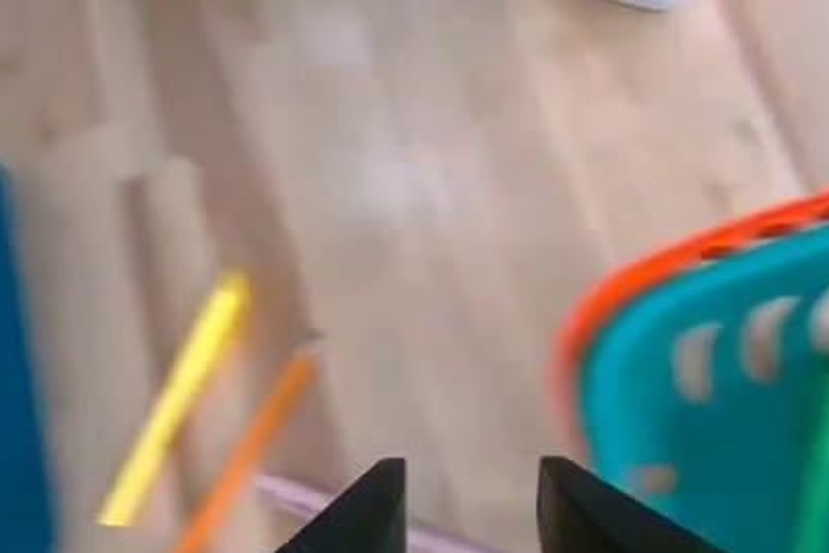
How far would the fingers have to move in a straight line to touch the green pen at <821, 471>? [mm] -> The straight-line distance between the gripper tips and the green pen at <821, 471> is 209 mm.
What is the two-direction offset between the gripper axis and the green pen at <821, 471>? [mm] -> Aligning the claw with the green pen at <821, 471> in the end effector's frame takes 146 mm to the right and 71 mm down.
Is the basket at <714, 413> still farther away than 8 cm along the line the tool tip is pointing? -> yes
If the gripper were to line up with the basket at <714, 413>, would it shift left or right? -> To line up with the basket at <714, 413>, the gripper must shift right.
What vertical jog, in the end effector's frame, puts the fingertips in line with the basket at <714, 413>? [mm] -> The gripper's vertical error to the basket at <714, 413>, expressed in its own frame, is 57 mm down.
